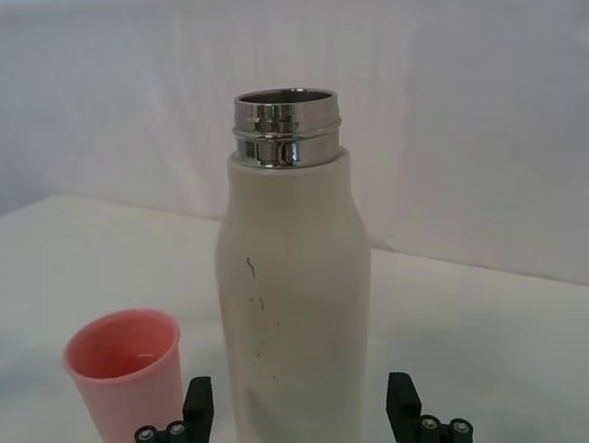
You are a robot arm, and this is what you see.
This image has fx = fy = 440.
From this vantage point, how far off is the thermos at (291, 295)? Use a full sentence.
The distance from the camera to the thermos at (291, 295) is 16.8 cm.
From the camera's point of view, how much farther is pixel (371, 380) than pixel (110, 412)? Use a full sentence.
In this image, pixel (371, 380) is behind pixel (110, 412) by roughly 9.6 cm.
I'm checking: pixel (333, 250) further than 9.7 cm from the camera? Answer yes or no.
yes
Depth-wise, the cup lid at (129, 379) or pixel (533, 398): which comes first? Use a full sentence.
Between the cup lid at (129, 379) and pixel (533, 398), the one more in the foreground is the cup lid at (129, 379).
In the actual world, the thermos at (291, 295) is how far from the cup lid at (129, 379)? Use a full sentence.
The actual distance between the thermos at (291, 295) and the cup lid at (129, 379) is close to 12.3 cm.
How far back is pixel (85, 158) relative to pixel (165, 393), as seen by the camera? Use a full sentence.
Relative to pixel (165, 393), pixel (85, 158) is further back by 44.3 cm.
